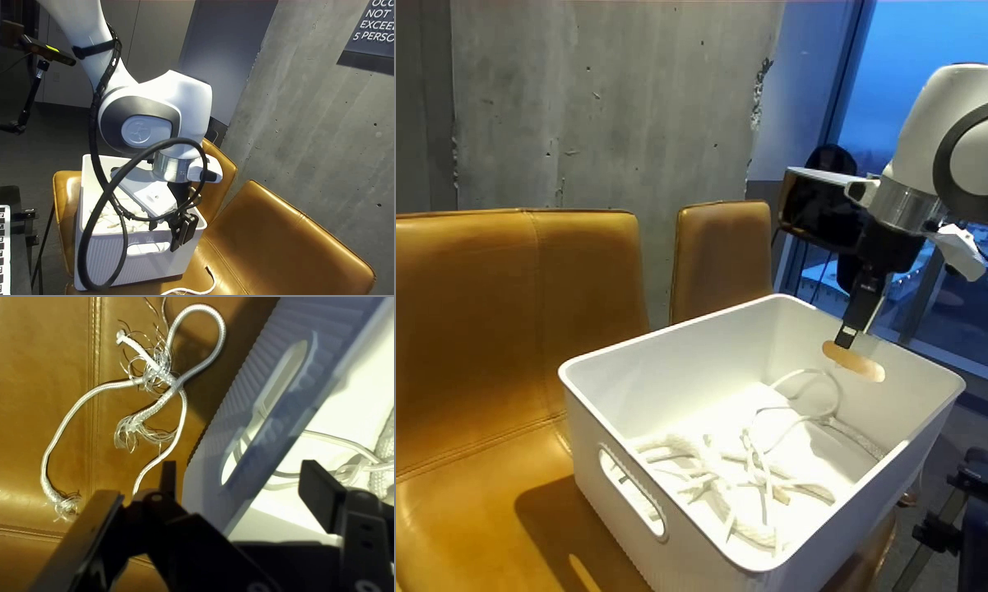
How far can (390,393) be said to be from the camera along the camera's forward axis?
0.290 metres

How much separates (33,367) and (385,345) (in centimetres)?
34.3

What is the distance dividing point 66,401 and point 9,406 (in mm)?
67

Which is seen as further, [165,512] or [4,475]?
[4,475]

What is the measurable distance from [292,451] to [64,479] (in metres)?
0.278

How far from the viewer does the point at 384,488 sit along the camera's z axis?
0.331m

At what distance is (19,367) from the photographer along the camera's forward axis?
1.032 ft

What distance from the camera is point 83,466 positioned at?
1.202ft

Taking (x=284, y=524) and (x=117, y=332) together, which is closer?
(x=117, y=332)

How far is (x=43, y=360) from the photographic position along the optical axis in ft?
1.019

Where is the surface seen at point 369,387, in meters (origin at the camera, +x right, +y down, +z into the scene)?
(0.162, -0.054, 0.290)

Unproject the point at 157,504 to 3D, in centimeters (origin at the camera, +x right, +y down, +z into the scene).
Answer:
(-1.5, 2.2, 11.1)

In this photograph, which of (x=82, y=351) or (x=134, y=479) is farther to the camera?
(x=134, y=479)

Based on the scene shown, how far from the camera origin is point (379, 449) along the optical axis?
0.315 metres

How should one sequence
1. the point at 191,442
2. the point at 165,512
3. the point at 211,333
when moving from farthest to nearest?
the point at 191,442
the point at 211,333
the point at 165,512

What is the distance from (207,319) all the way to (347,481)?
0.731 ft

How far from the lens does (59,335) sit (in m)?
0.299

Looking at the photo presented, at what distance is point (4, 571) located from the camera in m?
0.363

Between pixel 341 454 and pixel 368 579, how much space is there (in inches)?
10.84

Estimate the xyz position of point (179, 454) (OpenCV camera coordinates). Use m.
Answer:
(-0.020, 0.012, 0.348)

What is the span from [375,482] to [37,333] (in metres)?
0.382

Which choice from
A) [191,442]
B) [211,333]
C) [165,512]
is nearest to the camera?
[165,512]

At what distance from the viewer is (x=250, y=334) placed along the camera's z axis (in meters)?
0.284
